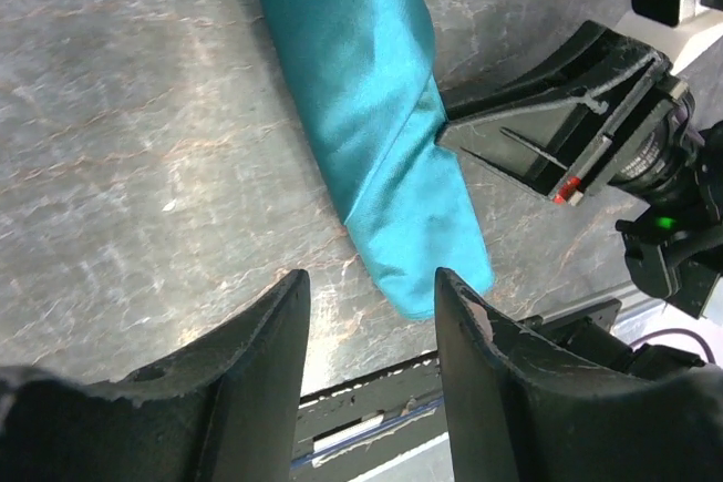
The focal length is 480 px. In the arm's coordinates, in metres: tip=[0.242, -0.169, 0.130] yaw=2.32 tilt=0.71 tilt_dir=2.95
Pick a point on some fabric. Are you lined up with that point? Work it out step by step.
Fabric: at (347, 17)
Where the gripper would land, going straight down: (230, 160)
Gap right in the image: about 0.053 m
Gap up in the image: about 0.066 m
Image right, in the arm's axes = (cos(yaw), sin(yaw)) = (cos(2.32), sin(2.32)) = (-0.681, 0.732)
Image up, in the arm's axes = (-sin(yaw), cos(yaw)) = (-0.732, -0.681)
Move = gap right * image right + gap up * image up = 0.053 * (-0.681, 0.732) + 0.066 * (-0.732, -0.681) = (-0.084, -0.006) m
Target = tip + move = (0.242, -0.169) + (-0.084, -0.006) = (0.158, -0.175) m
Length of the move = sqrt((-0.084)^2 + (-0.006)^2) = 0.084 m
Lined up (within 0.02 m)? 0.084 >= 0.02, so no
